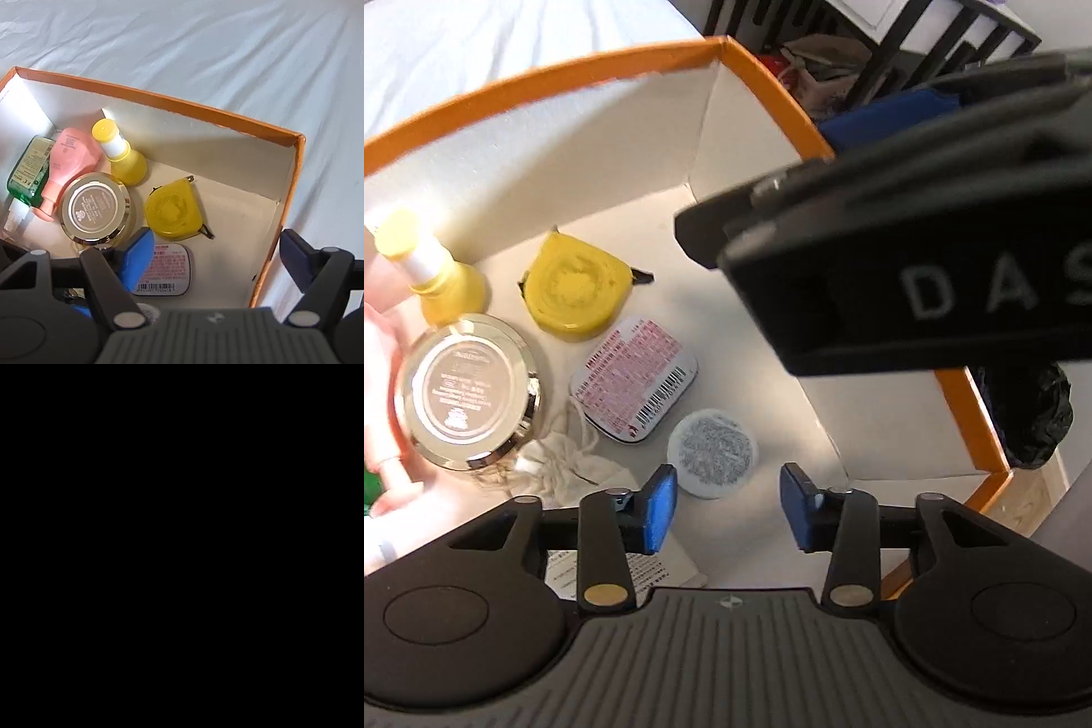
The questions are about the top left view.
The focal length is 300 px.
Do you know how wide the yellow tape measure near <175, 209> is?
0.052 m
